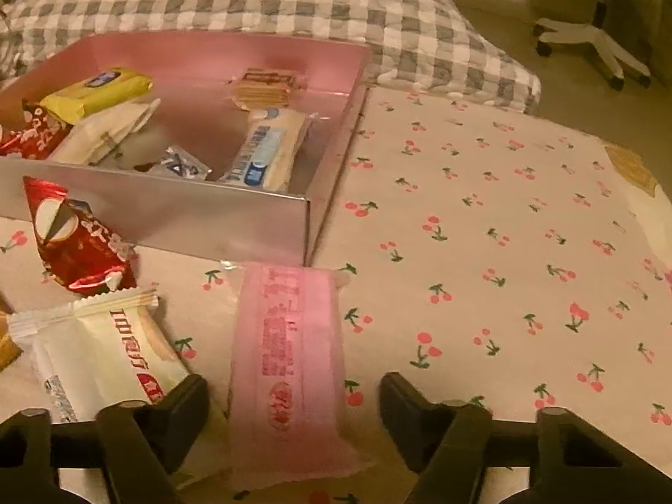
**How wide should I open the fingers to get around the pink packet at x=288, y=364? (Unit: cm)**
3.8

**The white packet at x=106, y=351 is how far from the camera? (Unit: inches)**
6.0

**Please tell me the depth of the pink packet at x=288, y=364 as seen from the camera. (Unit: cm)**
14.9

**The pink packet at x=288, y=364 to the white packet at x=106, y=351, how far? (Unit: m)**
0.065

